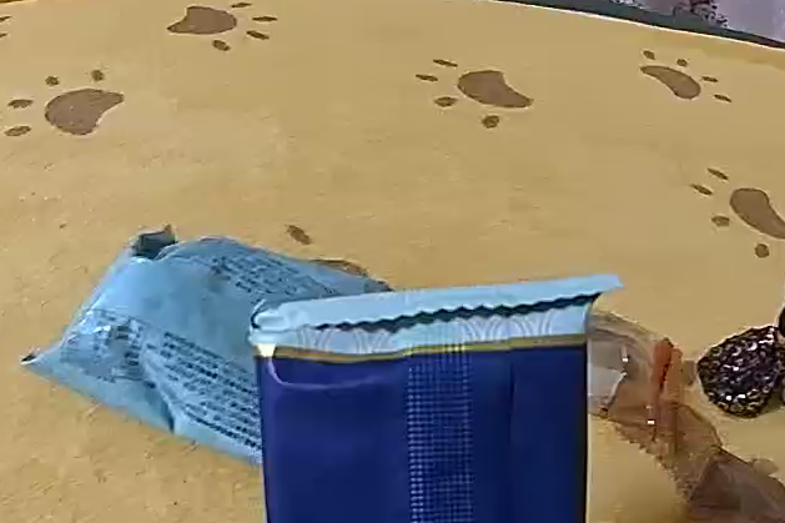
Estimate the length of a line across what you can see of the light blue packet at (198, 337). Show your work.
True span ~ 6.5 cm
Opposite edges: (160, 429), (238, 242)
Span in the image = sqrt((238 - 160)**2 + (429 - 242)**2) = 203 px
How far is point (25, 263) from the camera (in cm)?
27.3
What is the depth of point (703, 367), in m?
0.293
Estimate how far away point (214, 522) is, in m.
0.219
